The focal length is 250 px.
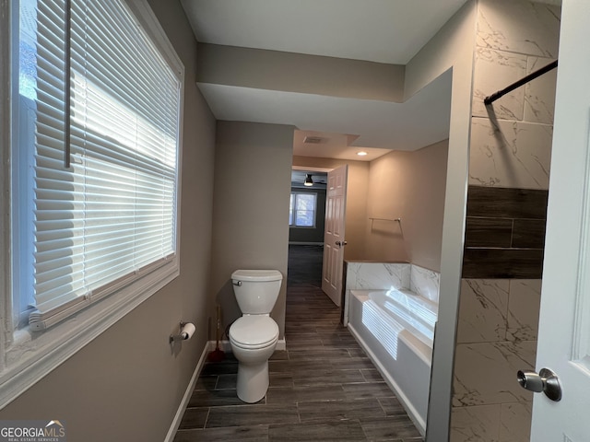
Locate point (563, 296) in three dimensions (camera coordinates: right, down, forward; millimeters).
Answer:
(639, 179, 592)

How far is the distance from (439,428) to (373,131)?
2233 millimetres

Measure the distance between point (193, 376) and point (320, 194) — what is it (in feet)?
26.7

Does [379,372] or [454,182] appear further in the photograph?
[379,372]

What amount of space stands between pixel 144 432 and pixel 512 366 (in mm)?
1785

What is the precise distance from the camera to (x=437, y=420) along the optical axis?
130 centimetres

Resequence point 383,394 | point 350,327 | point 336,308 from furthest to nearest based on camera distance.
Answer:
point 336,308 > point 350,327 > point 383,394

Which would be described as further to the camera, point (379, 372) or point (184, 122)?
point (379, 372)

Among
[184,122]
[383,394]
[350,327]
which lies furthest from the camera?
[350,327]

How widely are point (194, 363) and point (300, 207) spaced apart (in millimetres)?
7874

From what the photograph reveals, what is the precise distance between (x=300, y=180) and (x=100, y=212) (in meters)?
7.88

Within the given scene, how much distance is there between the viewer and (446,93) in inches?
62.1

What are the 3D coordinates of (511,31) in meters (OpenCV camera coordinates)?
(1.03, -0.91, 1.19)

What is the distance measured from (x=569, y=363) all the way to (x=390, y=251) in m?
3.14

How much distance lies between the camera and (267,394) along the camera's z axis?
1799 mm

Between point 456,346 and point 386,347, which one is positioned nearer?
point 456,346

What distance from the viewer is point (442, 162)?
8.69 feet

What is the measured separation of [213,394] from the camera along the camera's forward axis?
5.88ft

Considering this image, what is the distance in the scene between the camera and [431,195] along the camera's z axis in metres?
2.79

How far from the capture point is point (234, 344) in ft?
5.60

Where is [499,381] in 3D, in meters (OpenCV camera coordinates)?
(1.04, 0.82, 1.27)

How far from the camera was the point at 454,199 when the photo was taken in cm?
125

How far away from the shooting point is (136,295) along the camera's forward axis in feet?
3.11
